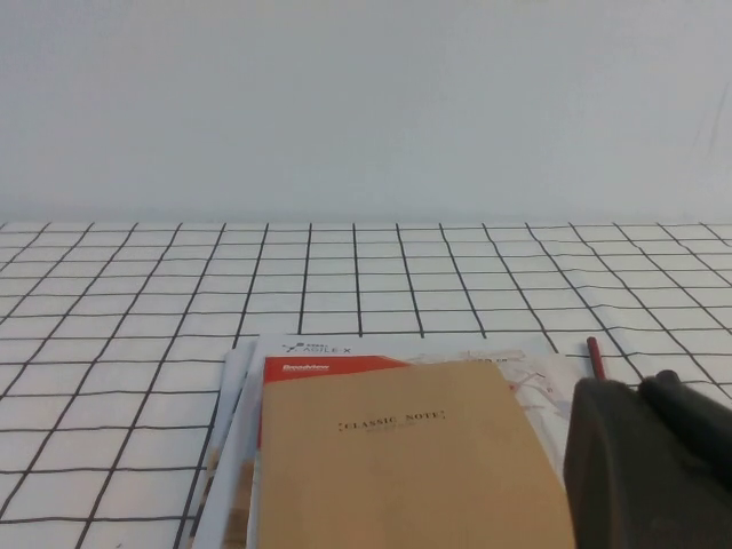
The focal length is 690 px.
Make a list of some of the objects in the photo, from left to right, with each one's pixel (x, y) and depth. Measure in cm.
1. brown notebook: [360, 452], 35.1 cm
2. red pen: [595, 355], 50.0 cm

